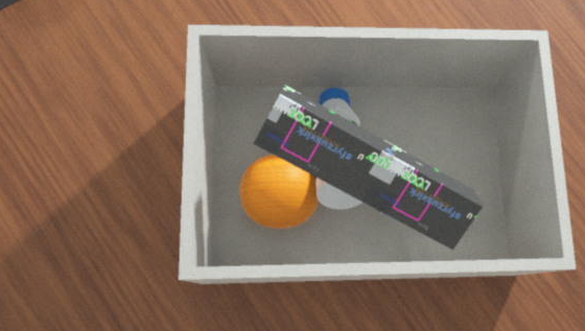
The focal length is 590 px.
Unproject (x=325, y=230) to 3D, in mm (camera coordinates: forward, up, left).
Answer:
(564, -62, -32)

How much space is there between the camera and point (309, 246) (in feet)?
1.84

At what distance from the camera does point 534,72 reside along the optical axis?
49.4cm

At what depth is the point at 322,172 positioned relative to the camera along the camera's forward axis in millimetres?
449

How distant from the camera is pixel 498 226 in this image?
1.857ft

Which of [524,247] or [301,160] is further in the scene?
[524,247]

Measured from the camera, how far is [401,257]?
559mm

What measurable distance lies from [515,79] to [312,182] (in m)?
0.21

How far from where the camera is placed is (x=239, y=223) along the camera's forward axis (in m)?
0.56

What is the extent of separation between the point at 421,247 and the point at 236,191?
0.606 ft

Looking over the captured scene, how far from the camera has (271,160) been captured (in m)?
0.52

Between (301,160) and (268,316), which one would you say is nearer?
(301,160)

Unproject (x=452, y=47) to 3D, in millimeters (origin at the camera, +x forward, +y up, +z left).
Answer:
(500, 102, -138)

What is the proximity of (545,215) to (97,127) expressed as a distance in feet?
1.37

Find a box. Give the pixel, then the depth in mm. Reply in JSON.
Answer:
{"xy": [368, 168], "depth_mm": 445}

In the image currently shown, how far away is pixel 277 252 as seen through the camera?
55.9 centimetres

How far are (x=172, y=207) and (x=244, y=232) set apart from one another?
0.07 meters
